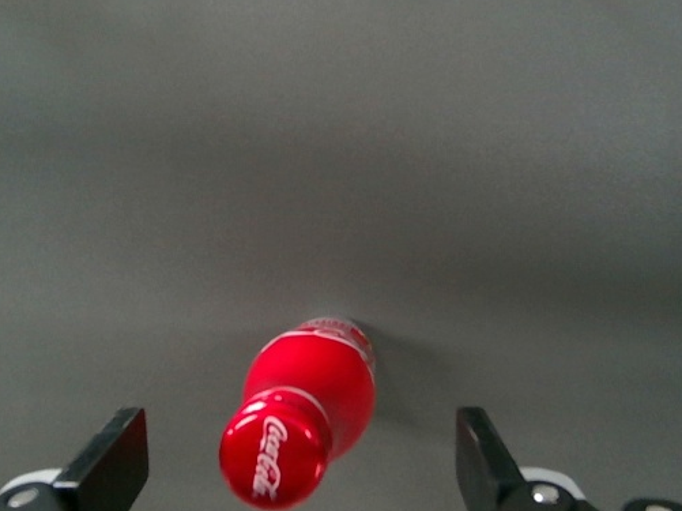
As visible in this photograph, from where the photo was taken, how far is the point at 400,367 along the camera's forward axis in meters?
0.320

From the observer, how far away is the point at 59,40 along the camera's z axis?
339 millimetres

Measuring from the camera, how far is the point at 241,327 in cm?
32.5

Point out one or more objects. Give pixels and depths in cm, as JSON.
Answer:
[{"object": "upright coke bottle", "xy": [297, 424], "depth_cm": 14.3}]

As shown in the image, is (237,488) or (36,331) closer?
(237,488)

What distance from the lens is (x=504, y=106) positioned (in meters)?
0.327

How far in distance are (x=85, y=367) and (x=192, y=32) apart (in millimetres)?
226

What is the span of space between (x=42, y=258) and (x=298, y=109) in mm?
190

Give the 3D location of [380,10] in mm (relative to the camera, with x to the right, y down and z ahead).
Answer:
(25, -158, 332)

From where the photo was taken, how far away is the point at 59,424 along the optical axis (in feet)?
1.066

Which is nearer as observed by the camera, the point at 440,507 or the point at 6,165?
the point at 440,507

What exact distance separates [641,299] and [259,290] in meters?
0.231

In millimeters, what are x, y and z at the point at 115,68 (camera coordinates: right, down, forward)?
(-149, -123, 337)

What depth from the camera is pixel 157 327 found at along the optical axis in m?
0.327

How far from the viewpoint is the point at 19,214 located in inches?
13.15

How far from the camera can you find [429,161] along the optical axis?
0.327 metres

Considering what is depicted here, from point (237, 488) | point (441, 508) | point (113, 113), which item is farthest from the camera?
point (113, 113)

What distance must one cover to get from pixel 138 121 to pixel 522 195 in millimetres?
248
